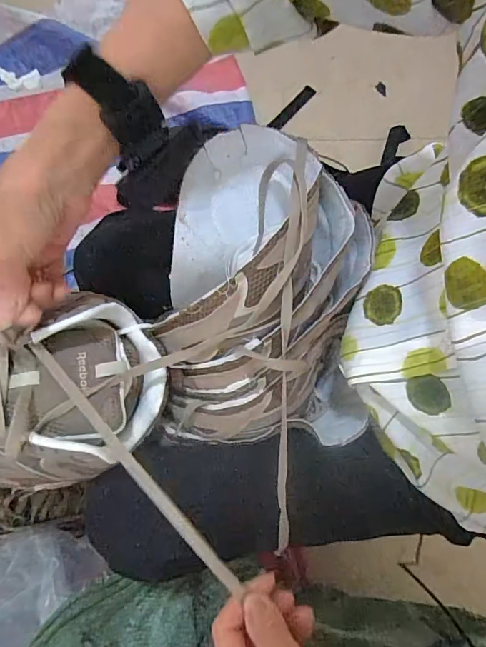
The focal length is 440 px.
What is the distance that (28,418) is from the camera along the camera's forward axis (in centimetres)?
31.5

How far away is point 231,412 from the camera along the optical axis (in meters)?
0.363

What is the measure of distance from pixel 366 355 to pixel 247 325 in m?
0.097

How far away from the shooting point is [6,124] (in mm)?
856

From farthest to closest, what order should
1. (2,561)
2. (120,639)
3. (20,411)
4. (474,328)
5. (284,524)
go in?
(2,561) > (120,639) > (284,524) > (20,411) > (474,328)

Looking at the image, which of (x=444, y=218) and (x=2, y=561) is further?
(x=2, y=561)

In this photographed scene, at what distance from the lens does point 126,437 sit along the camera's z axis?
359mm

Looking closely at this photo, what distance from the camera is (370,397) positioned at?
1.164 ft

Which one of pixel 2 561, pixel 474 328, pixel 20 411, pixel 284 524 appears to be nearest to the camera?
pixel 474 328

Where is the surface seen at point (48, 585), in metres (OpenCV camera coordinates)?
(-0.230, 0.311, 0.520)

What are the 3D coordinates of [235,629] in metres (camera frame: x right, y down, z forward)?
(-0.005, 0.187, 0.267)

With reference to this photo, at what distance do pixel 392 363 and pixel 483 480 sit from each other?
0.112 m

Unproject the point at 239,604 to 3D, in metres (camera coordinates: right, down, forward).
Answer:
(-0.002, 0.177, 0.276)

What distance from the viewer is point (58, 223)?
28.4cm

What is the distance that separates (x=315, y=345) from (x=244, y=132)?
7.06 inches

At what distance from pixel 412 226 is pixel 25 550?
636 millimetres

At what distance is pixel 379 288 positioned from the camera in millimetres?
351

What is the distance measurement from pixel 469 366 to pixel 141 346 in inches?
9.82

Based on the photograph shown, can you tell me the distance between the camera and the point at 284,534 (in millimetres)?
360

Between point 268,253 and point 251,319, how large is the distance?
2.07 inches

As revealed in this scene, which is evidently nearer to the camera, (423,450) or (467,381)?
(467,381)

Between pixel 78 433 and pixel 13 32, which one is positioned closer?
pixel 78 433

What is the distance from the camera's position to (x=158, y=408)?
0.359m
